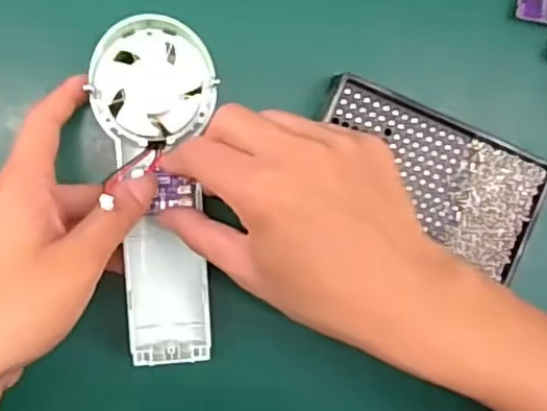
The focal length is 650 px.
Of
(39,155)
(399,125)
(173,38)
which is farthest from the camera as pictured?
(399,125)

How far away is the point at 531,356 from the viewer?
0.976 feet

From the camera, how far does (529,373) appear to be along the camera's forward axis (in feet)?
0.972

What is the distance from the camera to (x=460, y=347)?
0.944 feet

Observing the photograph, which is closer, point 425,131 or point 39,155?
point 39,155

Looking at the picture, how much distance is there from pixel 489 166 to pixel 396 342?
142mm

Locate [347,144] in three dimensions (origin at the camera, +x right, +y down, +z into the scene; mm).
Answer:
(32, -27, 286)

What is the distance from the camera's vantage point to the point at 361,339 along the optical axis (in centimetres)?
28.5

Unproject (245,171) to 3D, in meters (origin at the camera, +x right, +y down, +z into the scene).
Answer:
(-0.012, -0.014, 0.267)

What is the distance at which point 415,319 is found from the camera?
0.283 metres

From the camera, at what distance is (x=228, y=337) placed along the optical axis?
0.377 metres

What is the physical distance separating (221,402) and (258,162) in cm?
18.1

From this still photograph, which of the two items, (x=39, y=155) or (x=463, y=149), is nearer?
(x=39, y=155)

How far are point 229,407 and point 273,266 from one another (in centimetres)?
14.3

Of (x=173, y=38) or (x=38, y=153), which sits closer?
(x=38, y=153)

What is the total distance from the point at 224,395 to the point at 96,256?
14.0cm

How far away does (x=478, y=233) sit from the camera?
376 mm

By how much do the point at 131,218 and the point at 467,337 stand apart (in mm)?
165

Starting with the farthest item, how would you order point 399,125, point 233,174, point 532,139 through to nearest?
point 532,139
point 399,125
point 233,174

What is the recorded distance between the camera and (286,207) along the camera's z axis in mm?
267

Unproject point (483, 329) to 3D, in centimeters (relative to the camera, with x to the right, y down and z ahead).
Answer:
(9.2, 5.4, 28.8)

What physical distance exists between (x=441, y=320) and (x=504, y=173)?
0.130 m

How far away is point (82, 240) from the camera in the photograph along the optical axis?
0.289 meters
